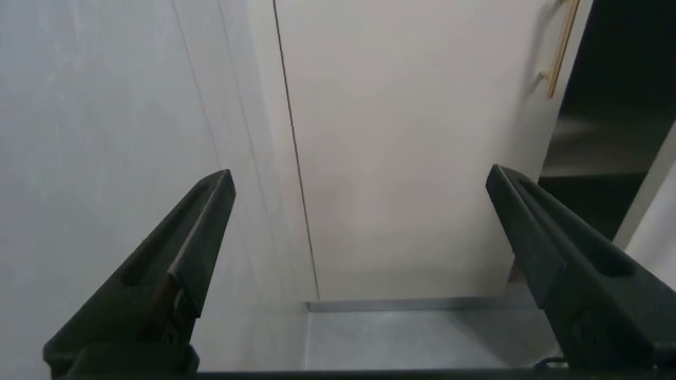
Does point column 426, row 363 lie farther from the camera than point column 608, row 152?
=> yes
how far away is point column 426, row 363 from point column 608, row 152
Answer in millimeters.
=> 541
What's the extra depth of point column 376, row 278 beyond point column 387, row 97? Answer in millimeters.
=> 226
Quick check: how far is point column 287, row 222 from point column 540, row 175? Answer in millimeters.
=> 457
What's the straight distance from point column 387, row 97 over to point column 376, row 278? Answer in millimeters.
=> 396
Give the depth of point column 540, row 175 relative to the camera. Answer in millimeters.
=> 601
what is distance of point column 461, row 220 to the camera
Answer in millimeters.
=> 656
